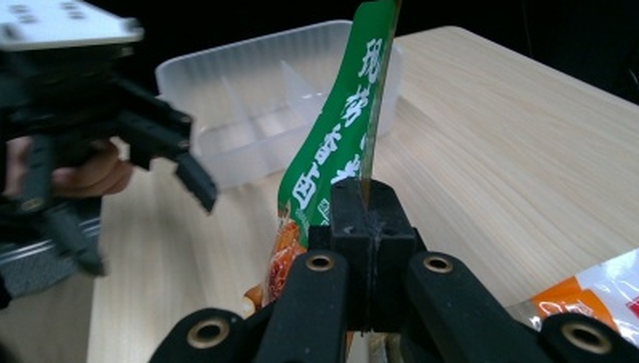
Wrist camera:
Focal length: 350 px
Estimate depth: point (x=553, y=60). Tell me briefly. The distance between the lens and point (x=553, y=60) is 130.9 centimeters.
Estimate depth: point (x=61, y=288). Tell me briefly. The distance between the lens and point (x=61, y=288) is 38.1 centimeters.
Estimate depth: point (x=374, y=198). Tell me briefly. The distance between the lens and point (x=374, y=198) is 9.5 centimeters.
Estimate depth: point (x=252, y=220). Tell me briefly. The distance between the lens and point (x=252, y=220) is 32.5 centimeters.
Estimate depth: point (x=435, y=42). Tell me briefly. The distance between the lens and point (x=435, y=42) is 59.3 centimeters.
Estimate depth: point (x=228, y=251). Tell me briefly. The distance between the lens and point (x=228, y=251) is 30.1 centimeters.
